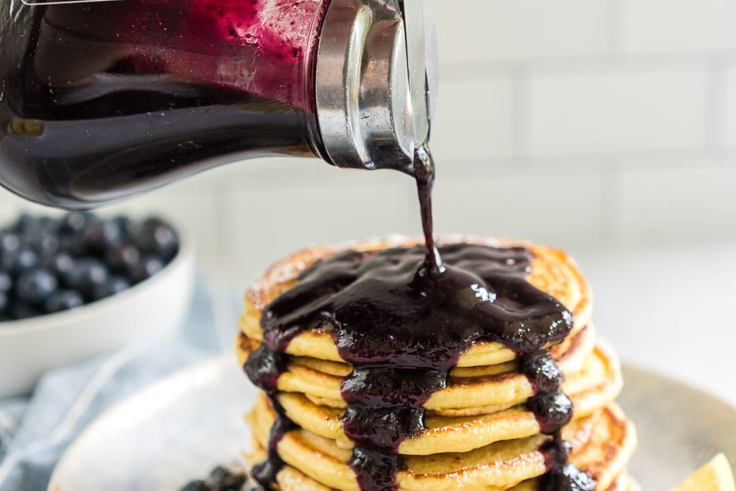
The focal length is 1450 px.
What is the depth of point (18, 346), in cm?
52.8
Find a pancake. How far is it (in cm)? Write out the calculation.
Pixel: (473, 388)
Edge pixels: (277, 385), (621, 385)
Apparent size = 621 - 277 = 344 px
Physical size ≈ 9.7 cm
Distance from the camera = focal length * physical size / apparent size = 1450 * 9.7 / 344 = 40.9 cm
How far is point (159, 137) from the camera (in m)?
0.39
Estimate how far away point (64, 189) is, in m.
0.40
